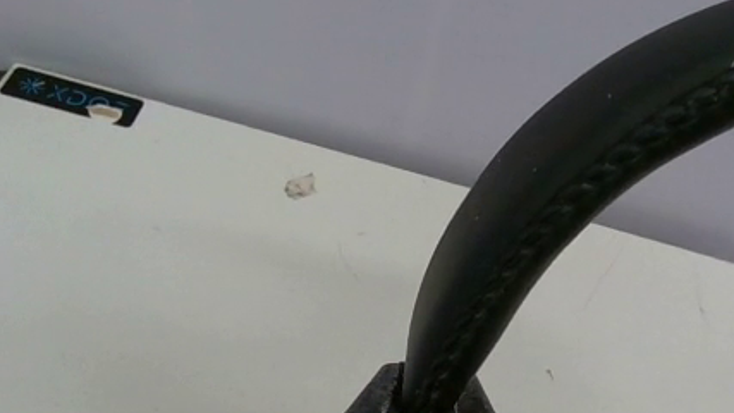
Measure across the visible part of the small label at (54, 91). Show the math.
True size: about 11.1 cm
Edge pixels: (7, 79), (136, 114)
Apparent size = sqrt((136 - 7)^2 + (114 - 79)^2) = 134 px
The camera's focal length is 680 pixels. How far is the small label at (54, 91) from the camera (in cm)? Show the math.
Depth = focal length * true size / apparent size = 680 * 11.1 / 134 = 56.3 cm
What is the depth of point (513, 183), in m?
0.101
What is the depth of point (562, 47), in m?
0.506
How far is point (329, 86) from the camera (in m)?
0.569
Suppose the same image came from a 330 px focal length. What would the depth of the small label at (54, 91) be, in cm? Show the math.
Depth = focal length * true size / apparent size = 330 * 11.1 / 134 = 27.3 cm
